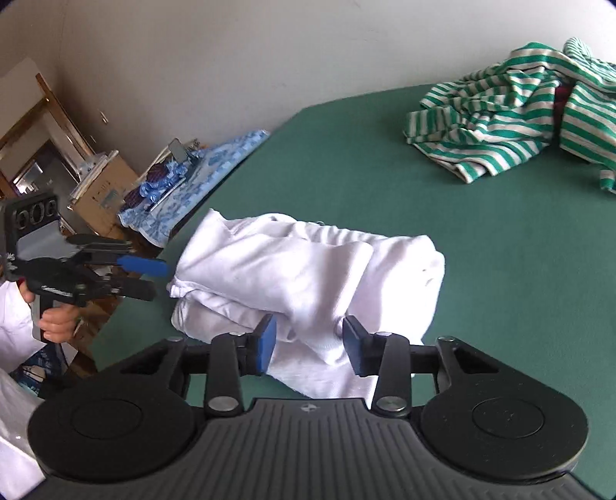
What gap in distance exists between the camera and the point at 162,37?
0.713m

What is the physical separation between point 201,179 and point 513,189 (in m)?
0.730

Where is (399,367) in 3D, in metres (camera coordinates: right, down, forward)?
(0.025, 0.033, 0.071)

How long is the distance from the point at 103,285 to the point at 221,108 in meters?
0.866

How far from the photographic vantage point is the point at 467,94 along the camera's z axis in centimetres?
31.8

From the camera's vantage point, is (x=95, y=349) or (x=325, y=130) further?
(x=325, y=130)

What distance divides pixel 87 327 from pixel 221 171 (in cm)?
168.3

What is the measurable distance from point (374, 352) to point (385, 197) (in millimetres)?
259

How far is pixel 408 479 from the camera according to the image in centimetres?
3.4

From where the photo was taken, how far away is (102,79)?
104.1 cm

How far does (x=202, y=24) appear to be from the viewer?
0.632 metres

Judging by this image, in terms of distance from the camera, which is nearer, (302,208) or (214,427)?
(214,427)

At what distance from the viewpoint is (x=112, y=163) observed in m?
1.113

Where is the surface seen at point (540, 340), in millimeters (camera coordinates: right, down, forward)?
(157, 62, 136)

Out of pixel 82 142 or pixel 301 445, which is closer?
pixel 301 445

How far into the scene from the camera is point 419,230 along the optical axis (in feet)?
0.859

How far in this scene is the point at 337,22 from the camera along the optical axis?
20.12 inches

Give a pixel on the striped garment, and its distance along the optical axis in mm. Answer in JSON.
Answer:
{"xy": [511, 112], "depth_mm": 251}
